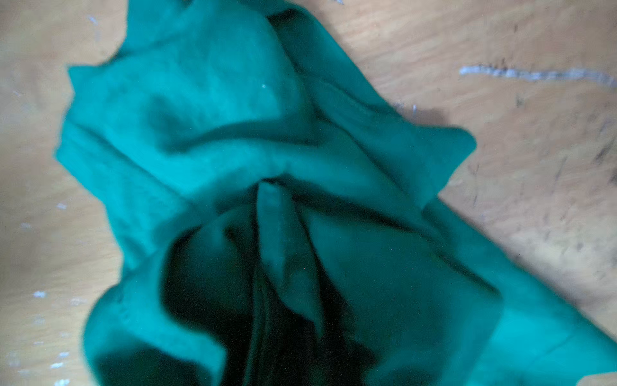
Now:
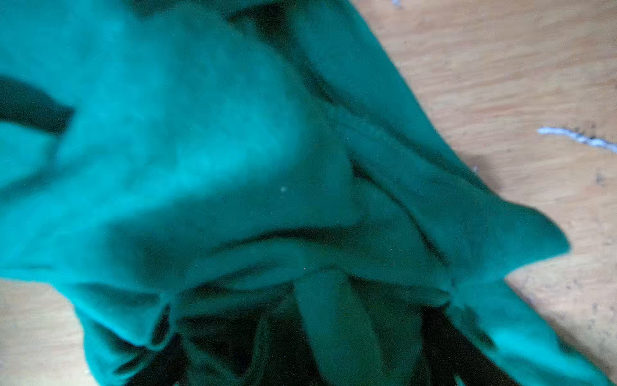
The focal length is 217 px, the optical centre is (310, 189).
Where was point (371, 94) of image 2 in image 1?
[325, 62]
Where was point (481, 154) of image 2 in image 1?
[417, 95]
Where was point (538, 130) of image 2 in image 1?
[459, 71]
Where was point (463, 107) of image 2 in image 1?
[397, 63]
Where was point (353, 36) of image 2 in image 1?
[310, 27]
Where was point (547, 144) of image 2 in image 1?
[469, 80]
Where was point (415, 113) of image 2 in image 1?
[359, 71]
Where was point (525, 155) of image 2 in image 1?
[453, 91]
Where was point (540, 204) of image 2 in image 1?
[473, 129]
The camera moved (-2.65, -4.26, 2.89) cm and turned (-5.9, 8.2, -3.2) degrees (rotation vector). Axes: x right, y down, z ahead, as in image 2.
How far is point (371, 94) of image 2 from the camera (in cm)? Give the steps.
Same point in image 1: (325, 62)
Lens distortion: small, but non-square pixels can throw off triangulation
Estimated depth ≈ 8.1 cm
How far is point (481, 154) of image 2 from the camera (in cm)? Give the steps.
Same point in image 1: (417, 95)
Lens distortion: small
Corrected for the turn = (417, 95) rotated by (5.9, -8.2, 3.2) degrees = (390, 79)
Parallax in x = 390 - 481 = -91 px
Pixels from centre = 390 - 310 = 80 px
Depth = (focal length × move right - pixels from centre × move ahead) / parallax = (217 × (-2.65) - 80 × 2.89) / (-91) = (-575.05 - 231.2) / (-91) = -806.25 / (-91) = 8.9 cm
